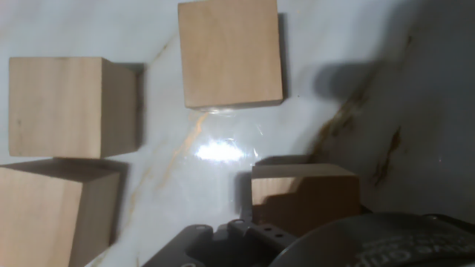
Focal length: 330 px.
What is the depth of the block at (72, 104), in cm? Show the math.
Real span ≈ 6.0 cm
Edge pixels: (72, 57), (72, 157)
Span in pixels = 157 − 57 = 100 px
Distance = focal length × real span / span in pixels = 330 × 6.0 / 100 = 19.8 cm
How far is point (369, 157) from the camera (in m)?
0.246
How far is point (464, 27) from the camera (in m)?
0.239
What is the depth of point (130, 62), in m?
0.257
